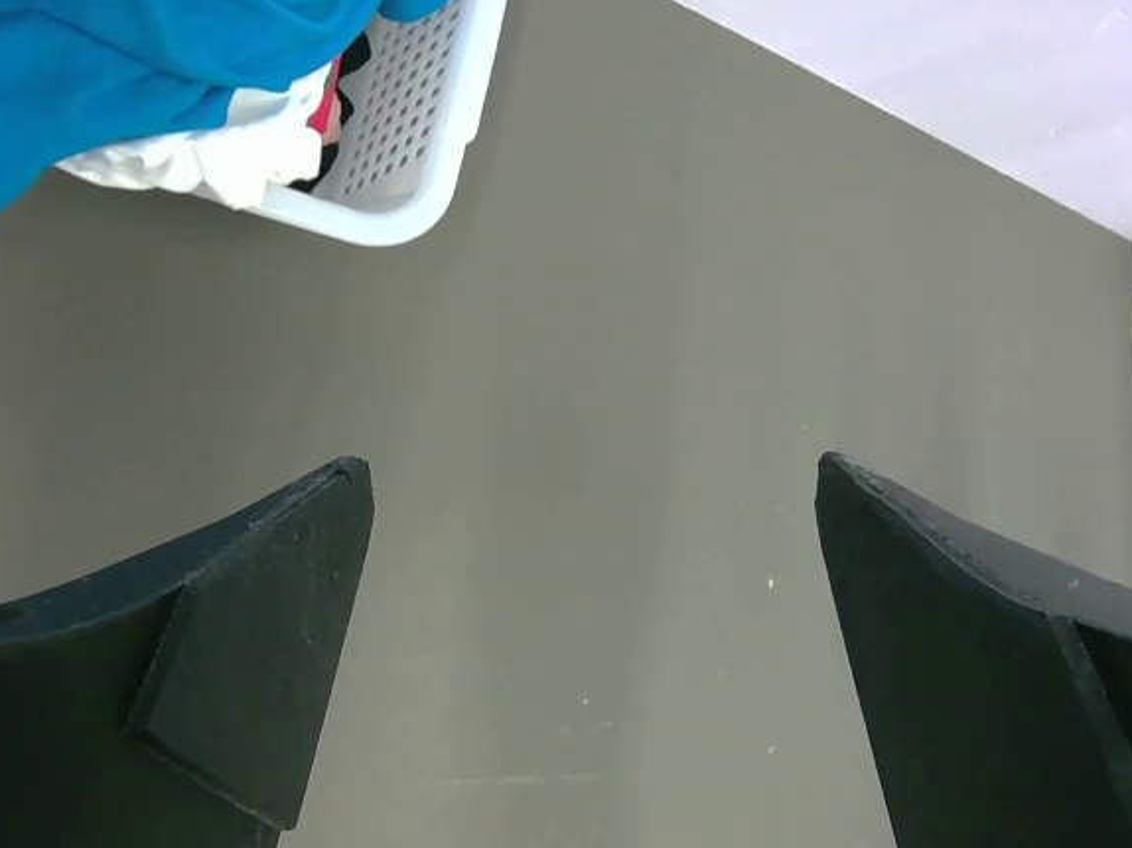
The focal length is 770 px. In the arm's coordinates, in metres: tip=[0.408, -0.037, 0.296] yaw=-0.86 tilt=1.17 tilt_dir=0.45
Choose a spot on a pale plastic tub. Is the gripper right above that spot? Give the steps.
Pale plastic tub: at (421, 93)
Going straight down, the gripper lands at: (313, 521)
Offset right in the picture ≈ 0.015 m
Offset up in the picture ≈ 0.193 m
Picture right, in the arm's axes = (cos(yaw), sin(yaw)) = (cos(-0.86), sin(-0.86)) = (0.652, -0.758)
Picture up, in the arm's axes = (-sin(yaw), cos(yaw)) = (0.758, 0.652)
Move = offset right × picture right + offset up × picture up = 0.015 × (0.652, -0.758) + 0.193 × (0.758, 0.652) = (0.156, 0.114) m
Goal = tip + move = (0.408, -0.037) + (0.156, 0.114) = (0.564, 0.077) m
Length of the move = √(0.156² + 0.114²) = 0.193 m
Lined up (within 0.02 m)? 0.193 ≥ 0.02, so no
